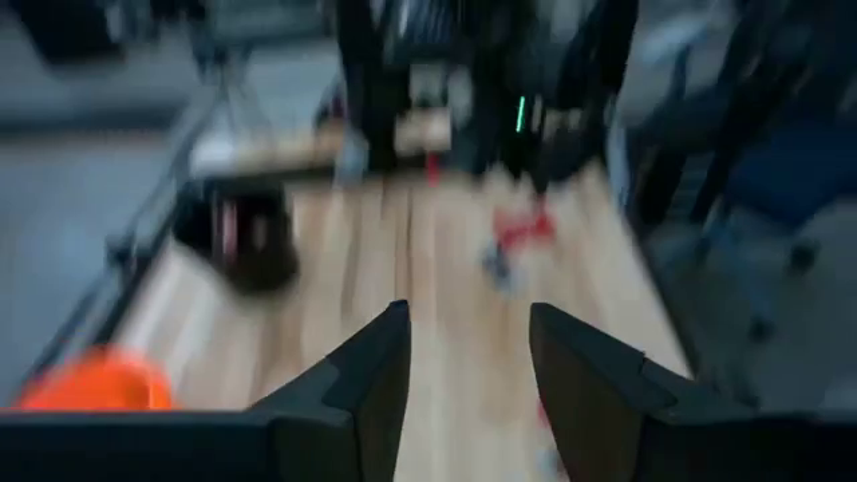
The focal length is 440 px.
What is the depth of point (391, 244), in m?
0.653
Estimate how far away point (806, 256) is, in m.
1.514
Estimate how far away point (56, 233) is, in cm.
222.0
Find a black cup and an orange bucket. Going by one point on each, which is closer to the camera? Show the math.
Black cup: pixel (233, 218), depth ≈ 61.6 cm
Orange bucket: pixel (109, 382), depth ≈ 44.8 cm
Compare the depths: 44.8 < 61.6
Closer to the camera: orange bucket
